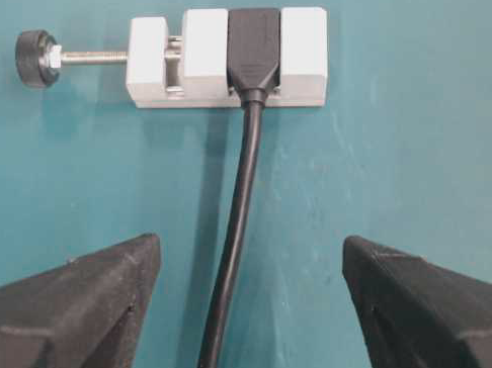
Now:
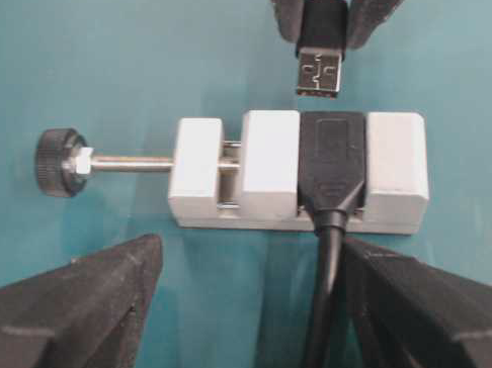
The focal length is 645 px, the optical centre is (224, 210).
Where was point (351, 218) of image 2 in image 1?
[271, 95]
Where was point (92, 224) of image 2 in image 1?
[66, 109]
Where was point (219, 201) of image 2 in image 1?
[166, 86]
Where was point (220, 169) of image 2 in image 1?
[166, 59]
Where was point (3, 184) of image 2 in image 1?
out of view
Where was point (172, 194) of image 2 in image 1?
[129, 81]
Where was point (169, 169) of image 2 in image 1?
[125, 61]
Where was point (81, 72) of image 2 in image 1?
out of view
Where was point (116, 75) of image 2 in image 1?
out of view
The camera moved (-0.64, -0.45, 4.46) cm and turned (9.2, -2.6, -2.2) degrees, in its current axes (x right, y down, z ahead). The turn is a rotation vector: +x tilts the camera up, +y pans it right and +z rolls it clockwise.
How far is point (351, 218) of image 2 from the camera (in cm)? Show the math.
Same point in image 1: (271, 95)
Lens distortion: small
Corrected for the turn = (271, 95) rotated by (-9.2, 2.6, 2.2) degrees = (302, 202)
Disparity in x = 302 - 351 = -49 px
Pixels from centre = 302 - 224 = 78 px
Depth = (focal length * move right - pixels from centre * move ahead) / disparity = (645 * (-0.64) - 78 * 4.46) / (-49) = (-412.8 - 347.88) / (-49) = -760.68 / (-49) = 15.5 cm
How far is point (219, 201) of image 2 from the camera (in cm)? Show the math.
Same point in image 1: (166, 86)
Lens distortion: small
Corrected for the turn = (166, 86) rotated by (-9.2, 2.6, 2.2) degrees = (199, 190)
Disparity in x = 199 - 219 = -20 px
Pixels from centre = 199 - 224 = -25 px
Depth = (focal length * move right - pixels from centre * move ahead) / disparity = (645 * (-0.64) - (-25) * 4.46) / (-20) = (-412.8 - (-111.5)) / (-20) = -301.3 / (-20) = 15.1 cm
